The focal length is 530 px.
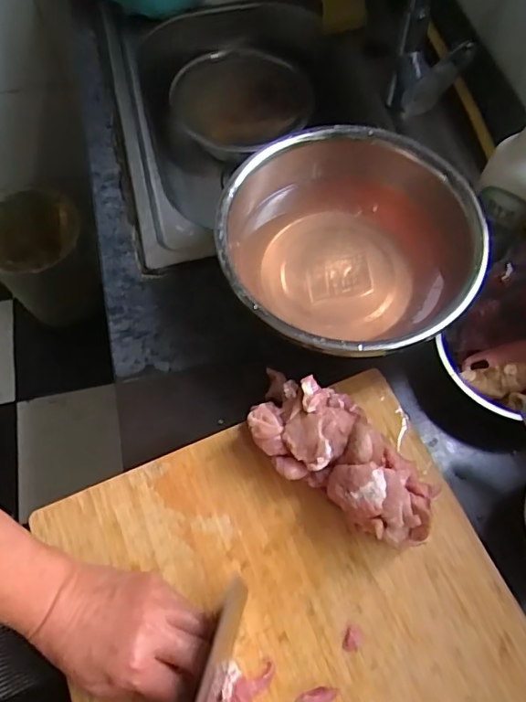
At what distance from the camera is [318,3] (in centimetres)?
83.1

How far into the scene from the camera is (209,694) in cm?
40.3

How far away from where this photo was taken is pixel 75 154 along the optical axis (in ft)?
3.679

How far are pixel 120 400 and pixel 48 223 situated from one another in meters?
0.799

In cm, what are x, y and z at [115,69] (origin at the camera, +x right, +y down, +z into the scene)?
(-19.9, -38.1, 71.5)

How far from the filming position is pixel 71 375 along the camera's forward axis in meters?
1.294

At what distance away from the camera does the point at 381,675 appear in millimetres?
411

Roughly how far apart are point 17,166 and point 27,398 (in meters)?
0.531

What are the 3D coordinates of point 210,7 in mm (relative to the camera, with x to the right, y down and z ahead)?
(-80, -524, 808)

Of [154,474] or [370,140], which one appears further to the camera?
[370,140]

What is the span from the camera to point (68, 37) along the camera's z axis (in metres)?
0.934

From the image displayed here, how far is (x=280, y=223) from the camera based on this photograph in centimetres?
58.2

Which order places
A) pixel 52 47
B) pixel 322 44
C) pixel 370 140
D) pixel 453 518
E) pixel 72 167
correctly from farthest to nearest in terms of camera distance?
pixel 72 167 → pixel 52 47 → pixel 322 44 → pixel 370 140 → pixel 453 518

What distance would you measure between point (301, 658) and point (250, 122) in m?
0.745

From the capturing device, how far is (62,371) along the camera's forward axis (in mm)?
1297

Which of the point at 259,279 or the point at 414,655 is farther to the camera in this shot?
the point at 259,279

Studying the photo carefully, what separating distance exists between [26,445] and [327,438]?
1.100m

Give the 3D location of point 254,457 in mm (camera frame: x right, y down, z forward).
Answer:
(-8, 98, 488)

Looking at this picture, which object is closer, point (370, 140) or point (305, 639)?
point (305, 639)

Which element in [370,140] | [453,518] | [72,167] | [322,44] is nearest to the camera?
[453,518]

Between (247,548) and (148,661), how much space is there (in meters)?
0.122

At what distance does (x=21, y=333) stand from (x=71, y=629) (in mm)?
1102

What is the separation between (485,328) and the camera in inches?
19.75
